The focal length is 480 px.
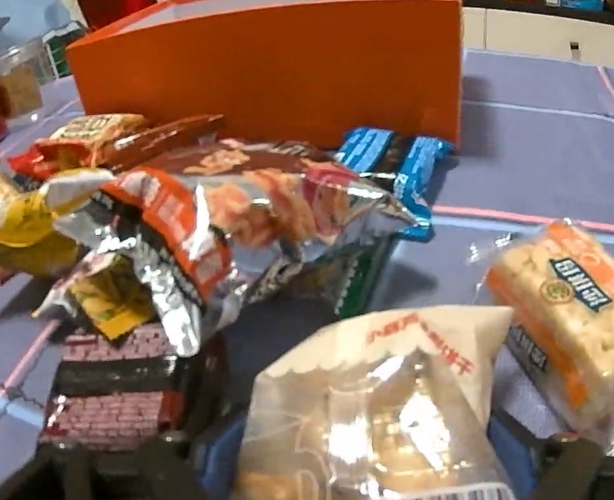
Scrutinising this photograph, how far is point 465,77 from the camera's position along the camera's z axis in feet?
1.391

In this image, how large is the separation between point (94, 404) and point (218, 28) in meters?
0.235

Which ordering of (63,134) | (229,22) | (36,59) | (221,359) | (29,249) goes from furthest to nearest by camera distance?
(36,59) > (63,134) > (229,22) > (29,249) > (221,359)

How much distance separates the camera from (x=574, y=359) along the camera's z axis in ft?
0.437

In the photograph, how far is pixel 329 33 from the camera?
0.899 feet

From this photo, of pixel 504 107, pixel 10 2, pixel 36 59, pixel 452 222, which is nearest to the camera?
pixel 452 222

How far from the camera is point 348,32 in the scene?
0.271 metres

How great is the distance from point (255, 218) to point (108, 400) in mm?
80

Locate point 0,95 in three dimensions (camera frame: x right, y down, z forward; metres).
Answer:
(-0.396, -0.202, 0.517)

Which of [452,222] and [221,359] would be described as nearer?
[221,359]

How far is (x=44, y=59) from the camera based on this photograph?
0.532 meters

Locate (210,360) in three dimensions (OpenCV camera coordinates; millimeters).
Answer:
(-37, 41, 179)

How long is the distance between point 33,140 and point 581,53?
4.855ft

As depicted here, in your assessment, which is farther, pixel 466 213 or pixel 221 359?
pixel 466 213

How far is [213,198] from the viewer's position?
0.524 ft

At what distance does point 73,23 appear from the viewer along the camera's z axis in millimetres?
1360

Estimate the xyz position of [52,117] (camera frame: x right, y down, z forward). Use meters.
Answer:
(-0.325, -0.171, 0.547)

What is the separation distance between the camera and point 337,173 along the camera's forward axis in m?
0.186

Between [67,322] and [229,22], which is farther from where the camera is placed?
[229,22]

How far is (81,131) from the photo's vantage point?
1.053 ft

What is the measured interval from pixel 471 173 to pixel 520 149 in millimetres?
51

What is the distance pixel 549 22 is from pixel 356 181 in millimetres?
1462

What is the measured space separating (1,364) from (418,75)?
0.284 meters
